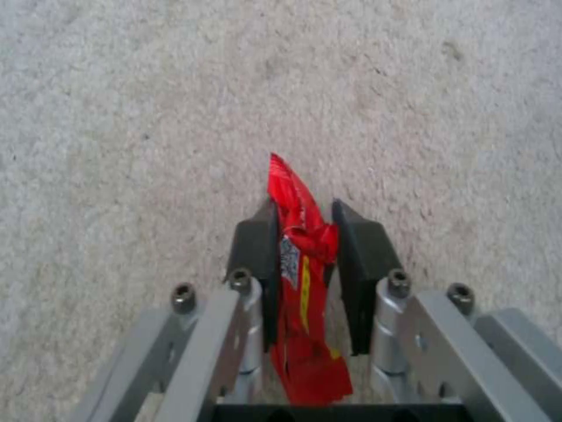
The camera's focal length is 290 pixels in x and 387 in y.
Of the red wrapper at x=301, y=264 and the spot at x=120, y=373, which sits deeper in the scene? red wrapper at x=301, y=264
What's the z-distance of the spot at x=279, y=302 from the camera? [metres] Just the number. 0.103
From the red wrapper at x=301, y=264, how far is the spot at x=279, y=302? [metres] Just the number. 0.013
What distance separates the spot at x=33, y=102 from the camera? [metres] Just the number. 0.139
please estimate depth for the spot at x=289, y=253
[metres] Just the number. 0.107
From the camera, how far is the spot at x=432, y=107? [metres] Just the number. 0.149
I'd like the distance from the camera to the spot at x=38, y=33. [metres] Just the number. 0.150
